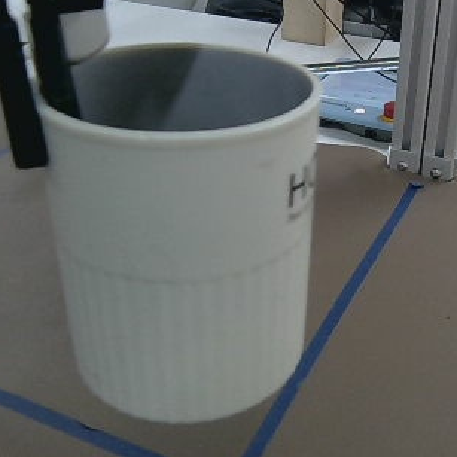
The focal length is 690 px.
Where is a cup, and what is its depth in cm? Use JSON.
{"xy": [180, 182], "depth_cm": 20.0}
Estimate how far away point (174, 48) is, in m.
0.260
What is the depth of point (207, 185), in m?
0.202
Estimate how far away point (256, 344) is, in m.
0.237
